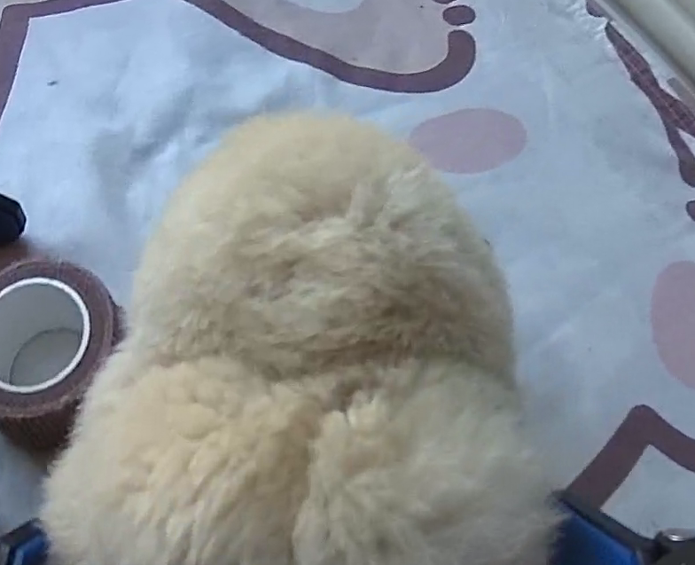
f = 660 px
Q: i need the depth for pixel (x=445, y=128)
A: 23.2 centimeters
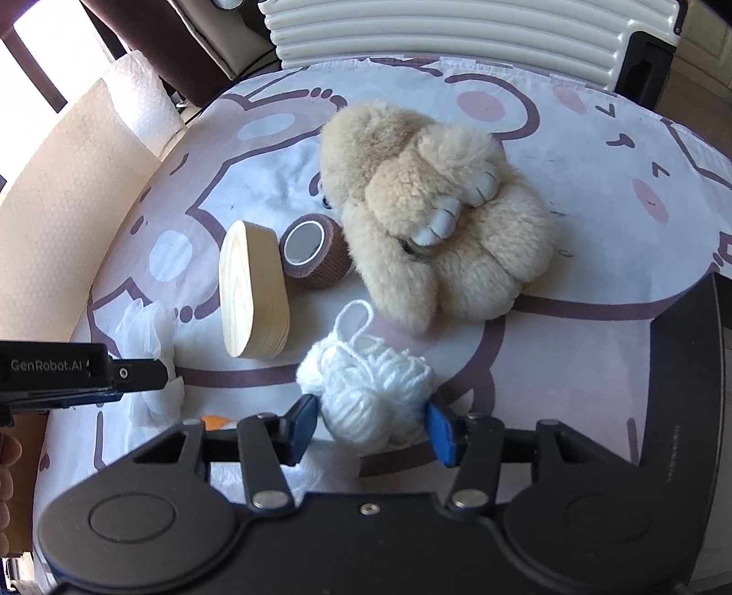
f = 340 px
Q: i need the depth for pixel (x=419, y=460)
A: 16.4 centimeters
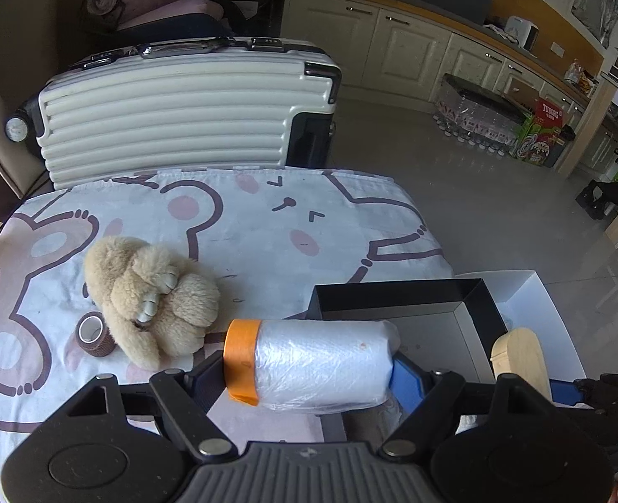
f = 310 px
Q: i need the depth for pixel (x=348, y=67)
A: 112.8 centimeters
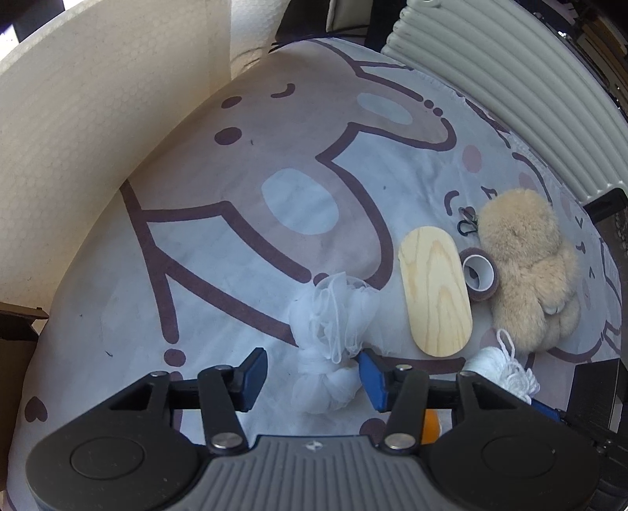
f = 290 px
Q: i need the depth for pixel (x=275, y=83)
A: 25.3 centimeters
